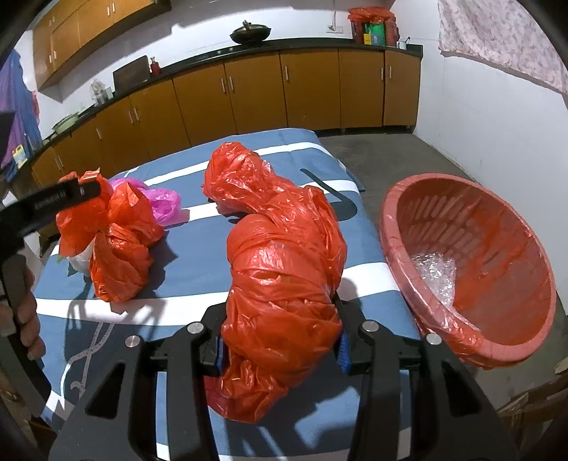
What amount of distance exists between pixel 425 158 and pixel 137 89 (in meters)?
2.13

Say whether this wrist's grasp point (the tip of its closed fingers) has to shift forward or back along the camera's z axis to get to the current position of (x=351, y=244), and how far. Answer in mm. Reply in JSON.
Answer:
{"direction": "forward", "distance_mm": 57}

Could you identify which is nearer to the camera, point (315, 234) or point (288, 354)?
point (288, 354)

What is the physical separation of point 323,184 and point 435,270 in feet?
0.71

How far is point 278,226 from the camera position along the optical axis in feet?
0.30

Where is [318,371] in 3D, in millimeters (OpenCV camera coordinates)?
(22, 89, 117)

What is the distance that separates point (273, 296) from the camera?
71 millimetres

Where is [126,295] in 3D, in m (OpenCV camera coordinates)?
(-0.149, 0.061, 0.161)

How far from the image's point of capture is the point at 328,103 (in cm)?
138.7

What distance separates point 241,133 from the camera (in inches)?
58.20

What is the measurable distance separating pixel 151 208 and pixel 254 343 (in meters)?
0.20

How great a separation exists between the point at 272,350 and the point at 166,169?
412 millimetres

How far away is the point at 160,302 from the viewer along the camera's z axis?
0.549 ft

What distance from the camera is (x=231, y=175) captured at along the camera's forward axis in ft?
0.68

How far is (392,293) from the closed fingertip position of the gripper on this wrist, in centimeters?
8.5

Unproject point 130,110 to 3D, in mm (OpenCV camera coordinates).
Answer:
(-1147, -896, 1136)

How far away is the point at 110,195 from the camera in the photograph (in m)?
0.18

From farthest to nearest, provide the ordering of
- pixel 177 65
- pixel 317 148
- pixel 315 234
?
1. pixel 177 65
2. pixel 317 148
3. pixel 315 234

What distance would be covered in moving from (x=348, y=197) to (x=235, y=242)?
17.5 centimetres

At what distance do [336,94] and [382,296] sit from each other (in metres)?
1.61

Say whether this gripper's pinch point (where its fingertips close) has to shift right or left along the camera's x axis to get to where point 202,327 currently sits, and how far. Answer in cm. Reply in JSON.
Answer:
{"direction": "left", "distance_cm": 3.2}

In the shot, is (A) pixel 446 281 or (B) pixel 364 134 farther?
(B) pixel 364 134

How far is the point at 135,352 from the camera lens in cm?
5.3

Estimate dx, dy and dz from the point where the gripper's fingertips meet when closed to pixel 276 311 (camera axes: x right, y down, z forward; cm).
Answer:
(-0.4, -1.1, -6.2)

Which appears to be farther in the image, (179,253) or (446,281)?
(446,281)

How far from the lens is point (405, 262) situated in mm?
160

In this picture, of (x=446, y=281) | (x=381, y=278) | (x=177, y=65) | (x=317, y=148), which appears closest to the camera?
(x=381, y=278)
